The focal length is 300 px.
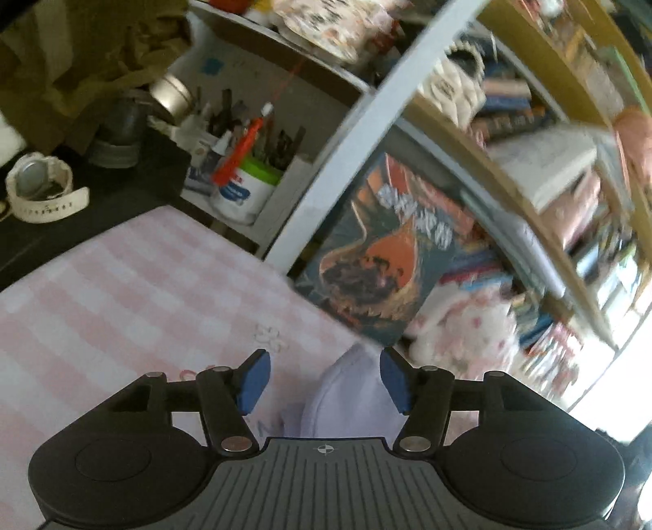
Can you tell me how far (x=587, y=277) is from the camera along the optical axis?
0.476 meters

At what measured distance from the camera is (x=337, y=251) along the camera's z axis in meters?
0.415

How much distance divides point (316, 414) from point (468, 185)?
1.670 feet

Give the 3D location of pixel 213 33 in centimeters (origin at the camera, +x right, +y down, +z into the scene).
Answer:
(-25.3, -55.6, 47.8)

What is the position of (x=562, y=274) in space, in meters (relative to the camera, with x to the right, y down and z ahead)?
(0.535, -0.015, 0.538)

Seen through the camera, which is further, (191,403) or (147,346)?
(147,346)

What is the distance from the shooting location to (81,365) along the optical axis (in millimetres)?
144

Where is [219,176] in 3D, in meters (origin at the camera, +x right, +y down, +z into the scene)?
(-0.157, -0.154, 0.411)

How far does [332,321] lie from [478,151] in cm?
33.8

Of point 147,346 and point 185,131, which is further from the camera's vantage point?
point 185,131

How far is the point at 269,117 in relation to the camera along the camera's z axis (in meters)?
0.554

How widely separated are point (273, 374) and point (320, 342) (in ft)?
0.335

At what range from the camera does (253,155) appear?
50.8 centimetres

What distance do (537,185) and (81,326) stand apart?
0.581 metres

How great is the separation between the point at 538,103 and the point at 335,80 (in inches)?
16.18

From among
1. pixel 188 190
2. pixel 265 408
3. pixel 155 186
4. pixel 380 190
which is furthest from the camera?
pixel 188 190

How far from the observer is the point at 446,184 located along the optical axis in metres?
0.529

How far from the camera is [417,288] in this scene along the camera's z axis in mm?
416

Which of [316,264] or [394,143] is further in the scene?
[394,143]

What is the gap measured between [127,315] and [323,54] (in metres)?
0.410

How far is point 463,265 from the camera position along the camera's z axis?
540mm

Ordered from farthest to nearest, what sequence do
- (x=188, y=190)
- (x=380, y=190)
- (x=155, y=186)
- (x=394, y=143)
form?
(x=394, y=143), (x=188, y=190), (x=380, y=190), (x=155, y=186)
